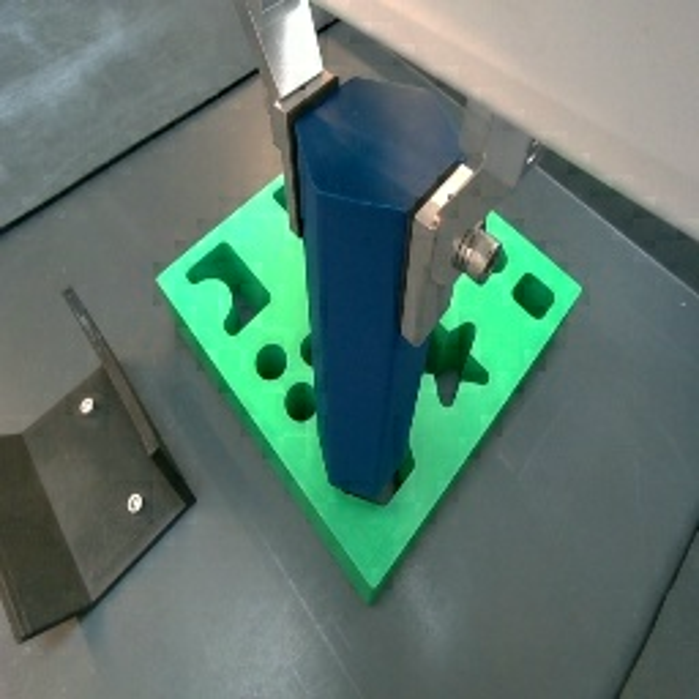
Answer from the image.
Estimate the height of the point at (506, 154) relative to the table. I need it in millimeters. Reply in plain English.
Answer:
It's 241 millimetres up.
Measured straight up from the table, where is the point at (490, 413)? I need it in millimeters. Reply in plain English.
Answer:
It's 48 millimetres up.
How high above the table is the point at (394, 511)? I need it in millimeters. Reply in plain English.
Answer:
It's 49 millimetres up.
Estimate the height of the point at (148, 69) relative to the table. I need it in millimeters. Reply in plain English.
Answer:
Its height is 36 millimetres.
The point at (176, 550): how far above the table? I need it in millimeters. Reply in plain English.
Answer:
Its height is 0 millimetres.
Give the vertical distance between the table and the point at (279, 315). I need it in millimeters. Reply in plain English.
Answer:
It's 49 millimetres up.
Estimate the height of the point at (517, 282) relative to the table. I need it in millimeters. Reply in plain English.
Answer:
It's 48 millimetres up.
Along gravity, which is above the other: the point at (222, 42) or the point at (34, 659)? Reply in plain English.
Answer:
It's the point at (222, 42).
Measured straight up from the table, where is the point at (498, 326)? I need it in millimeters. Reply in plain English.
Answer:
Its height is 48 millimetres.
